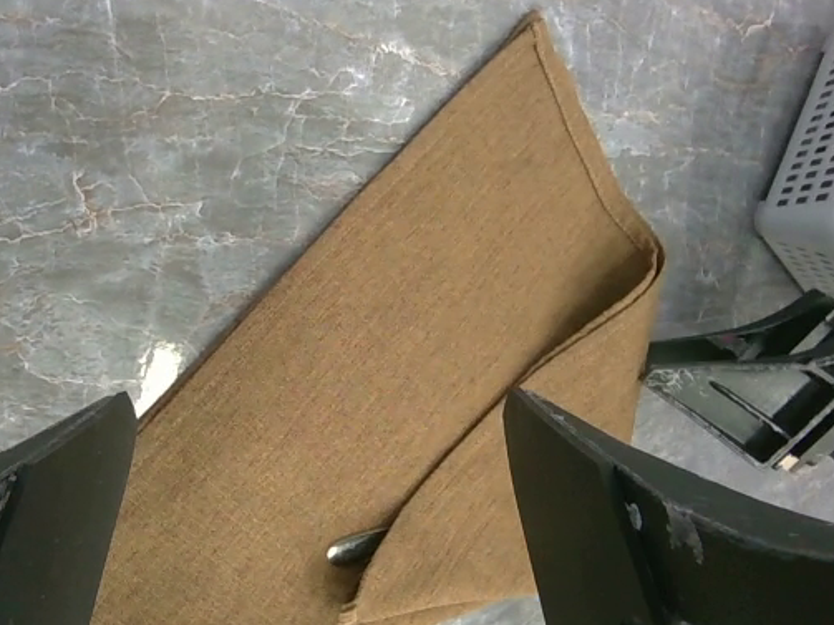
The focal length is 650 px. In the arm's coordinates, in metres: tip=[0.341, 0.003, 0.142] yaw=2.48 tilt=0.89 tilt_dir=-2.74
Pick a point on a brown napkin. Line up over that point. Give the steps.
Brown napkin: at (493, 264)
Going straight down, the gripper lands at: (151, 336)
Gap right in the image ~ 0.188 m
Gap up in the image ~ 0.025 m
Image right, in the arm's axes = (cos(yaw), sin(yaw)) = (cos(2.48), sin(2.48)) = (-0.789, 0.614)
Image up, in the arm's axes = (-sin(yaw), cos(yaw)) = (-0.614, -0.789)
Move = gap right * image right + gap up * image up = 0.188 * (-0.789, 0.614) + 0.025 * (-0.614, -0.789) = (-0.164, 0.096) m
Goal = tip + move = (0.341, 0.003) + (-0.164, 0.096) = (0.177, 0.099) m
Length of the move = sqrt((-0.164)**2 + 0.096**2) = 0.190 m
Lined up to begin with (within 0.02 m)? 0.190 >= 0.02, so no
